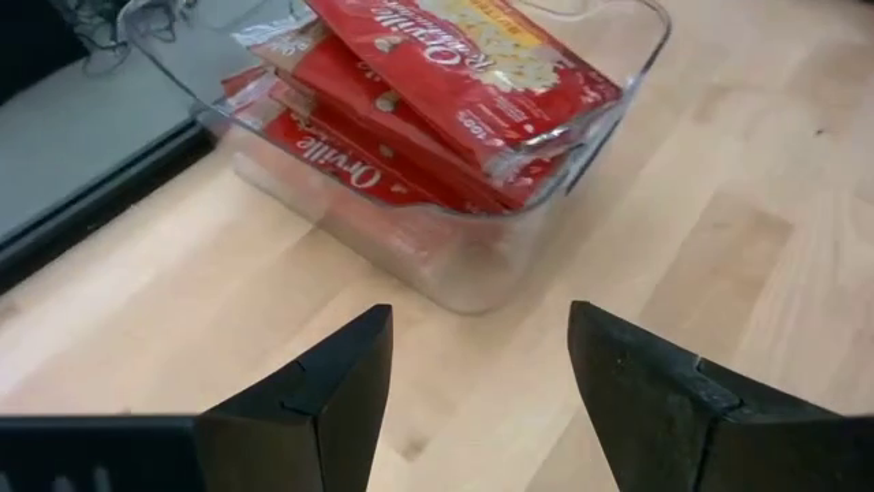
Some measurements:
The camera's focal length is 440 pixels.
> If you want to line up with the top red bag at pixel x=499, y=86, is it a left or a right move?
The top red bag at pixel x=499, y=86? right.
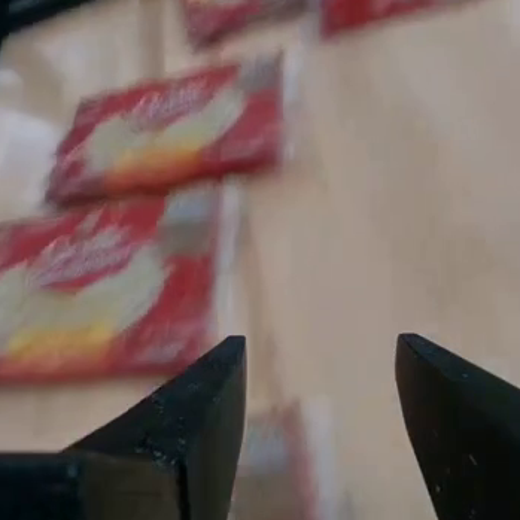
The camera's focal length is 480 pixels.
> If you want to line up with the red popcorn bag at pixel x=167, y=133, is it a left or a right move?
The red popcorn bag at pixel x=167, y=133? left.
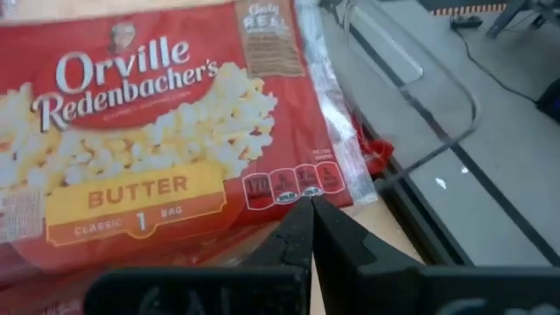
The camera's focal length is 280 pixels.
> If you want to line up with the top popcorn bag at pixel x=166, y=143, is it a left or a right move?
The top popcorn bag at pixel x=166, y=143? left.
